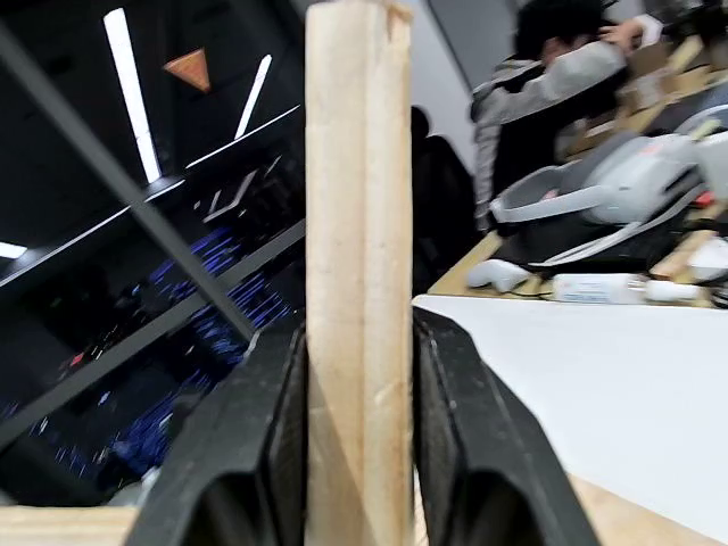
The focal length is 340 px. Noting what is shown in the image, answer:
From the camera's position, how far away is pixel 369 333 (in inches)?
2.75

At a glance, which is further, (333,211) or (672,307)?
(672,307)

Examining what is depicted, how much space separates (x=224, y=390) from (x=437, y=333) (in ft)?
0.139

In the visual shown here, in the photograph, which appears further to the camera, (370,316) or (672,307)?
(672,307)

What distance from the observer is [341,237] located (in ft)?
0.236

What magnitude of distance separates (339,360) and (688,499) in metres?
0.303

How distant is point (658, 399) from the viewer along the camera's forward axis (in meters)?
0.295

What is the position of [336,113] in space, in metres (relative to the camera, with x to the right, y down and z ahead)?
(-0.006, -0.038, 0.073)

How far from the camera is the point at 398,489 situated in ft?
0.230

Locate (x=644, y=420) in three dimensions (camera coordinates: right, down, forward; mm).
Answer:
(235, 106, 288)

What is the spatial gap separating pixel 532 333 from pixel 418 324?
0.426 metres

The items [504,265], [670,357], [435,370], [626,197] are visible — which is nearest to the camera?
[435,370]

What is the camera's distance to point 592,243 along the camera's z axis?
48.9 centimetres

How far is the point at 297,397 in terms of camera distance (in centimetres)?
6.6

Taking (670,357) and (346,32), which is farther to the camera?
(670,357)

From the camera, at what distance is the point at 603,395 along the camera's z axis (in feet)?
1.073

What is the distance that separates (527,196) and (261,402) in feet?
2.367

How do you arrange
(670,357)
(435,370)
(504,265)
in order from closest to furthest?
(435,370), (670,357), (504,265)

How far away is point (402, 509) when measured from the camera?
71 millimetres

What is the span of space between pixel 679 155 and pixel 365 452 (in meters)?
0.591

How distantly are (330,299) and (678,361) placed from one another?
15.13 inches

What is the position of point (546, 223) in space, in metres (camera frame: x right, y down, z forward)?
(0.340, -0.131, 0.644)

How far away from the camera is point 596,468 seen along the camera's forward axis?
0.278 m
